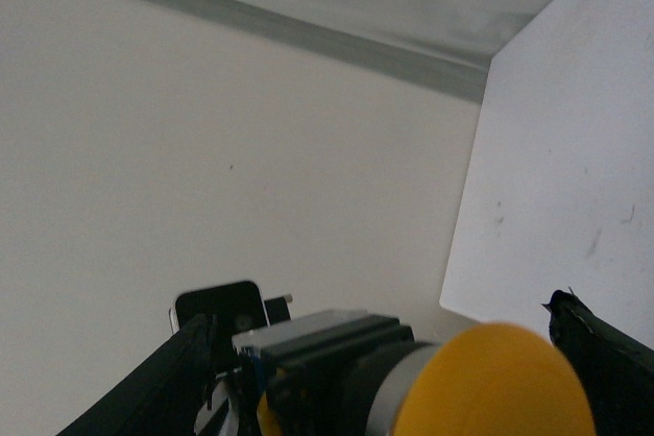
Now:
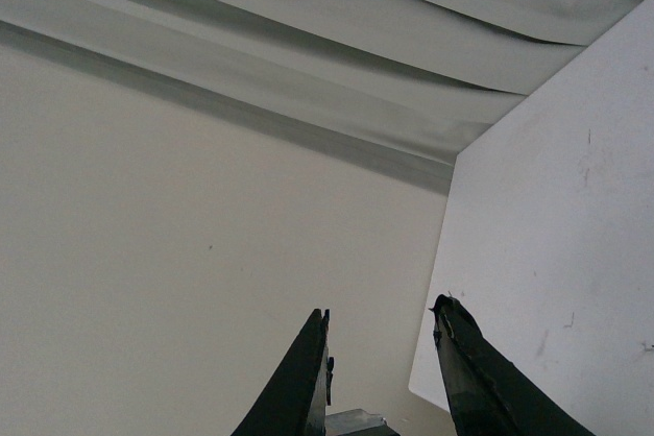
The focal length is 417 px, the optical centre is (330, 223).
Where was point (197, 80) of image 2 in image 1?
out of view
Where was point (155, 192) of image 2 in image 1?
[170, 111]
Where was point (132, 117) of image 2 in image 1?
[138, 30]
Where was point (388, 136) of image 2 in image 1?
[415, 38]
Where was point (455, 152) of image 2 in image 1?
[489, 55]
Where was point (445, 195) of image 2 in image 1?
[479, 103]
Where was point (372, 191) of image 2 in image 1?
[399, 101]
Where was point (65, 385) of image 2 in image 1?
[100, 307]
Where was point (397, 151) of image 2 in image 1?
[426, 56]
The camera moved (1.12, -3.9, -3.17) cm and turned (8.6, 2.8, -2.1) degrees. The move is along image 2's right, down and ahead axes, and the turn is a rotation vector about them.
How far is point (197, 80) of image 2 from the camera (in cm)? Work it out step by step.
In image 1: out of view, so can't triangulate
Depth: about 74.5 cm
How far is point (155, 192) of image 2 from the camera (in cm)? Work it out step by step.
In image 1: (170, 111)
Lens distortion: small
With the camera's turn undone = (170, 111) rotated by (-8.6, -2.8, 2.1) degrees = (154, 168)
Shift in y = 168 - 192 = -24 px
Pixels from centre = 168 - 223 = -55 px
Depth = (focal length * move down - pixels from centre * move ahead) / shift = (417 * (-3.9) - (-55) * (-3.17)) / (-24) = (-1626.3 - 174.35) / (-24) = -1800.65 / (-24) = 75.0 cm
